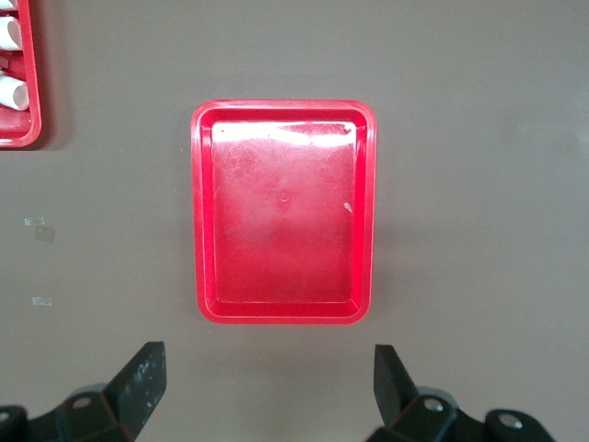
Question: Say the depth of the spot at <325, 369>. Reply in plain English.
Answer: Measured from the camera, the spot at <325, 369> is 59.1 cm away.

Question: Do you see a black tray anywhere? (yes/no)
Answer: no

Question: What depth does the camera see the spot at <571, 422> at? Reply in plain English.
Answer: As far as I can tell, the spot at <571, 422> is 60.2 cm from the camera.

